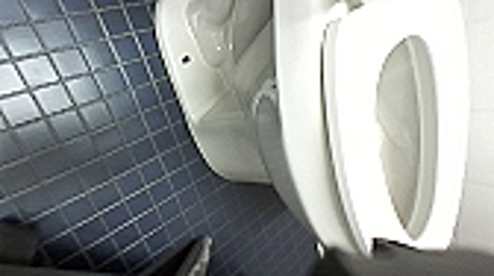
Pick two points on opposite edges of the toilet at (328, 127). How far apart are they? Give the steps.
Physical span ≈ 53.2 cm
Opposite edges: (189, 127), (466, 127)
Apparent span = 466 − 189 = 277 px
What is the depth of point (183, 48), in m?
0.590
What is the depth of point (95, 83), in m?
0.512
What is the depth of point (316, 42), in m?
0.250
